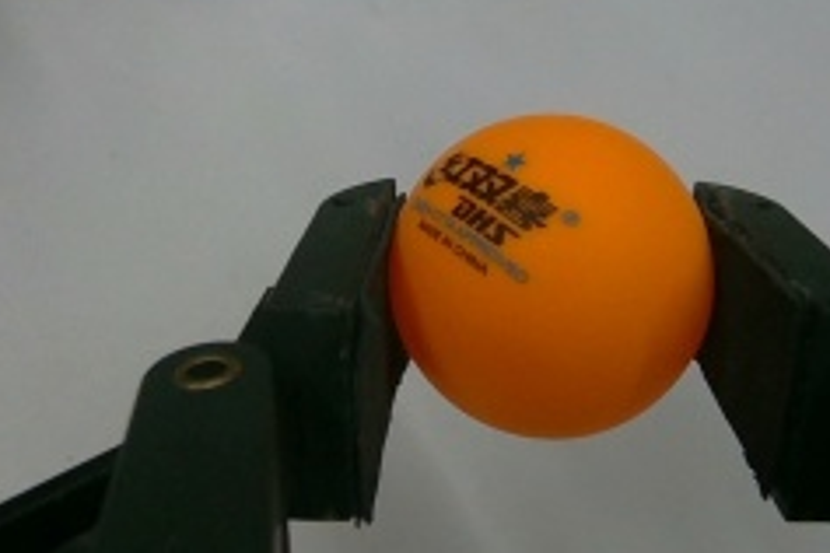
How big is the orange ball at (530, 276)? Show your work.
Actual span ≈ 3.2 cm
Edges: (390, 276), (712, 276)
Span in the image = 712 − 390 = 322 px
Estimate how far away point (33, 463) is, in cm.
15.3
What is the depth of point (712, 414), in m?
0.171
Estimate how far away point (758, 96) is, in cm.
22.6
